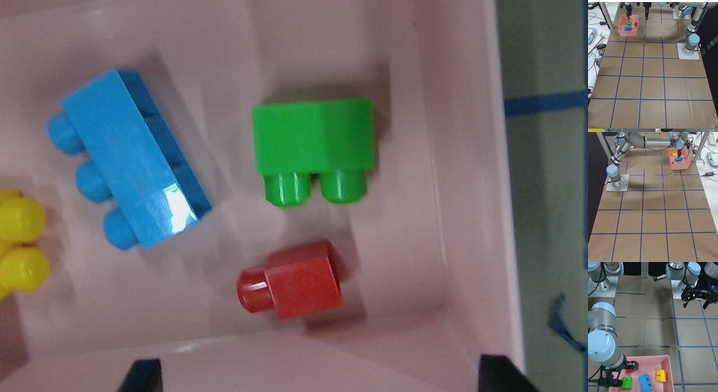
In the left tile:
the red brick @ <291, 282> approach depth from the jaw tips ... 5.2 in
